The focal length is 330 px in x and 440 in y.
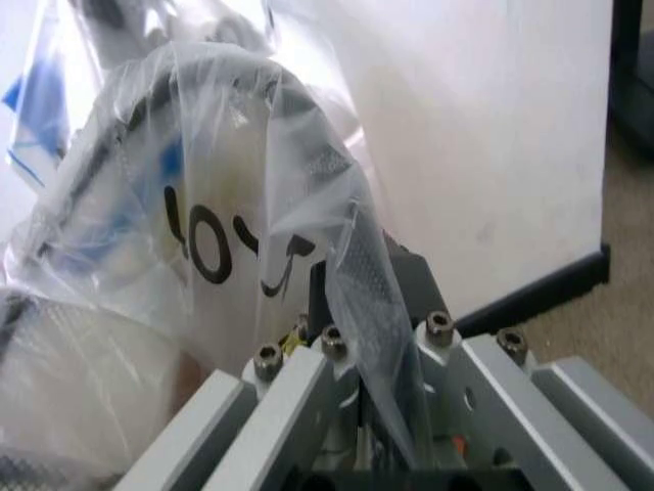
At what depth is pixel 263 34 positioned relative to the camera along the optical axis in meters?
0.291

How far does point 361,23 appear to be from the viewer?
0.362 meters

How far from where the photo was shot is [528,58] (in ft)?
1.289

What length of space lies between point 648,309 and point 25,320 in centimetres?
70.7

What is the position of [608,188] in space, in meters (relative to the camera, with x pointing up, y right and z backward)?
(0.089, 0.566, -0.646)

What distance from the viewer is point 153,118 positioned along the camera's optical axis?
0.149 m

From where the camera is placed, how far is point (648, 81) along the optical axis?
688 millimetres

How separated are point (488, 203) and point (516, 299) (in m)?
0.147

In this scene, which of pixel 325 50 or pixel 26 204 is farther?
pixel 26 204

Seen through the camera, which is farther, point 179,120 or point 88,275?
point 88,275

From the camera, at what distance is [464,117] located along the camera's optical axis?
0.412 meters

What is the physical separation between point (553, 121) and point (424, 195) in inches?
7.03

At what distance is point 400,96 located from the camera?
39.5 cm

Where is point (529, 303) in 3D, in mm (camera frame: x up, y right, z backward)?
(-66, 333, -528)

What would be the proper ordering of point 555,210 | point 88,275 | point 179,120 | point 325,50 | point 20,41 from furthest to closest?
point 555,210 > point 20,41 > point 325,50 > point 88,275 > point 179,120

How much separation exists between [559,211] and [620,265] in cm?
17.2

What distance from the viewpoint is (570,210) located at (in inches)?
18.86

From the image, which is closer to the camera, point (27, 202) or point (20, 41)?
point (20, 41)

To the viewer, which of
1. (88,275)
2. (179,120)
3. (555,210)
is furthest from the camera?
(555,210)

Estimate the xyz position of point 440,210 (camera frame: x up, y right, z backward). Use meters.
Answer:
(0.040, 0.163, -0.457)

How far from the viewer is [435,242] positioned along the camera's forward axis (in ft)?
1.561

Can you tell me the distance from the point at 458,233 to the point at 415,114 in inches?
5.94

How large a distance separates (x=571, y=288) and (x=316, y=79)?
495 mm
